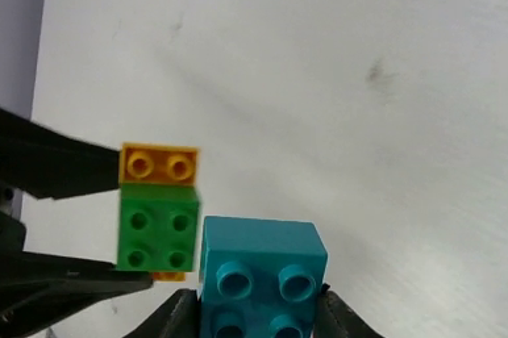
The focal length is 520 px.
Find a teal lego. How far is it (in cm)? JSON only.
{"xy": [263, 266], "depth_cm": 13.0}
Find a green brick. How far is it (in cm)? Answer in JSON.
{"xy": [158, 216], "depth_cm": 19.7}
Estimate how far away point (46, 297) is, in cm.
22.1
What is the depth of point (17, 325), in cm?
22.8
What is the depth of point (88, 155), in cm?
22.0
